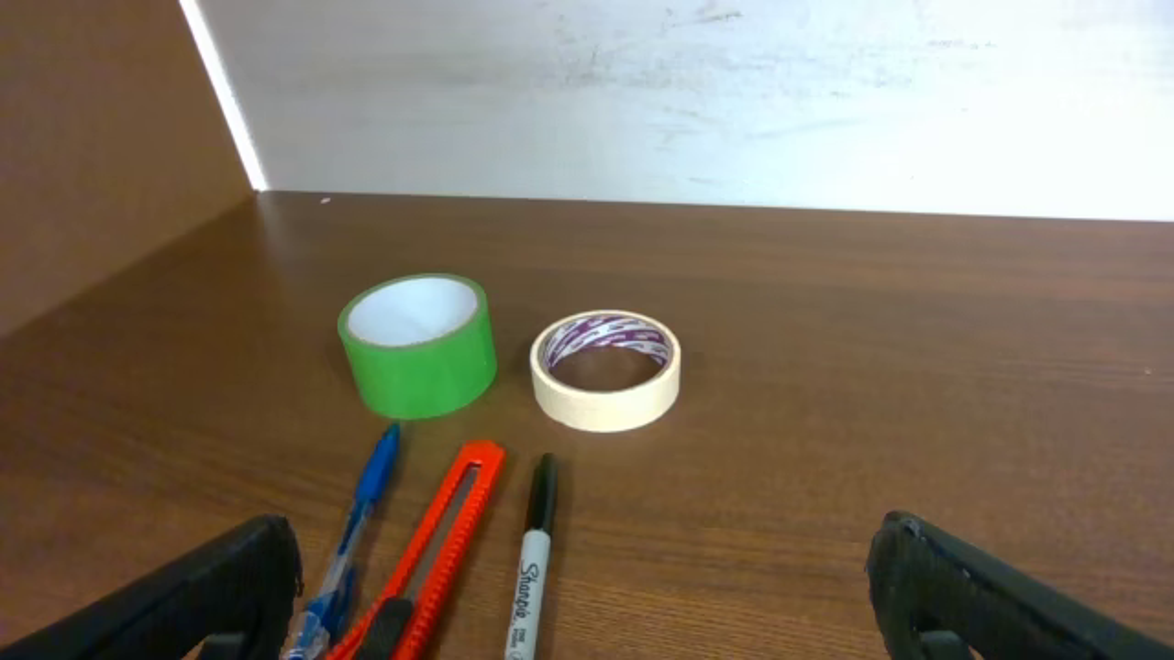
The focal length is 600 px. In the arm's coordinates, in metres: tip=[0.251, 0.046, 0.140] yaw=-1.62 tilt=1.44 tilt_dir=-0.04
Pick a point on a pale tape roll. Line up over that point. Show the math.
Pale tape roll: pixel (593, 411)
Where the gripper would land: below the picture
Error right in the picture ≈ -0.005 m
Error up in the picture ≈ 0.189 m
Picture right, in the arm's axes = (cos(yaw), sin(yaw)) = (cos(-1.62), sin(-1.62)) = (-0.049, -0.999)
Picture up, in the arm's axes = (-sin(yaw), cos(yaw)) = (0.999, -0.049)
Move = error right × picture right + error up × picture up = -0.005 × (-0.049, -0.999) + 0.189 × (0.999, -0.049) = (0.189, -0.004) m
Goal = tip + move = (0.251, 0.046) + (0.189, -0.004) = (0.440, 0.042) m
Length of the move = √(0.189² + (-0.004)²) = 0.189 m
Lined up already (within 0.02 m)? 0.189 ≥ 0.02, so no
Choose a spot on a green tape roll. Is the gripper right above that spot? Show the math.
Green tape roll: pixel (413, 323)
Where the gripper would land: below the picture
Error right in the picture ≈ -0.123 m
Error up in the picture ≈ 0.269 m
Picture right, in the arm's axes = (cos(yaw), sin(yaw)) = (cos(-1.62), sin(-1.62)) = (-0.049, -0.999)
Picture up, in the arm's axes = (-sin(yaw), cos(yaw)) = (0.999, -0.049)
Move = error right × picture right + error up × picture up = -0.123 × (-0.049, -0.999) + 0.269 × (0.999, -0.049) = (0.275, 0.110) m
Goal = tip + move = (0.251, 0.046) + (0.275, 0.110) = (0.526, 0.156) m
Length of the move = √(0.275² + 0.110²) = 0.296 m
Lined up (within 0.02 m)? 0.296 ≥ 0.02, so no
